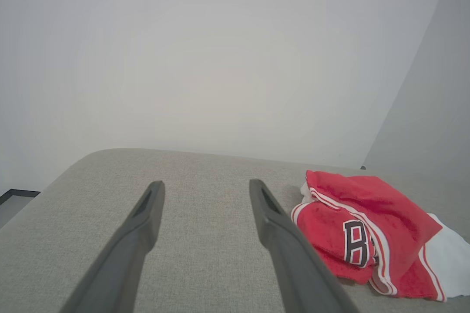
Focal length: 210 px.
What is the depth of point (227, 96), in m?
0.675
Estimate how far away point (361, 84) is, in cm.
64.8
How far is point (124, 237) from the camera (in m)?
0.073
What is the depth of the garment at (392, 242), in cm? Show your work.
Actual size ≈ 11.8 cm
Endpoints: (373, 289), (410, 200)
Size in the image = sqrt((410 - 373)^2 + (289 - 200)^2) = 96 px
Depth = focal length * actual size / size in the image = 210 * 11.8 / 96 = 25.8 cm
